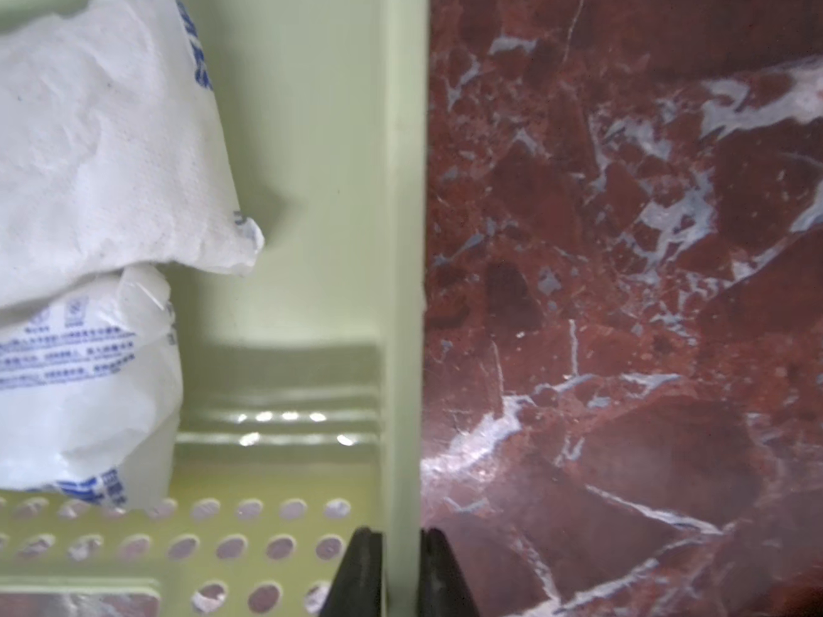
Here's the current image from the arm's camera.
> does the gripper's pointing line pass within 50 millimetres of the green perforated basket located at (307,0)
no
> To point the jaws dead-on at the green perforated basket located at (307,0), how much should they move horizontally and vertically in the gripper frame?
29 millimetres left, 108 millimetres up
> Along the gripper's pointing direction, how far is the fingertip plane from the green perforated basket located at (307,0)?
approximately 93 millimetres
